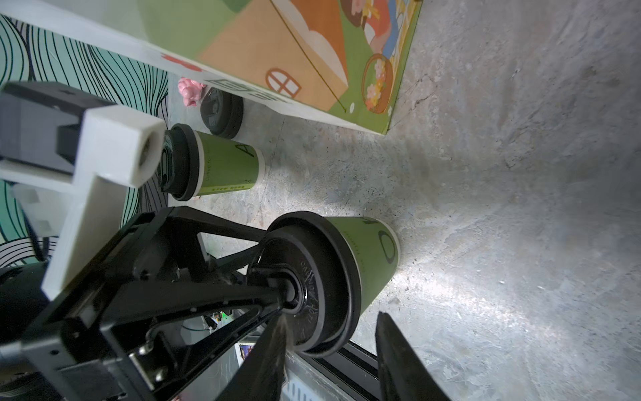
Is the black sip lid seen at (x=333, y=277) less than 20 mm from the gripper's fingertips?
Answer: No
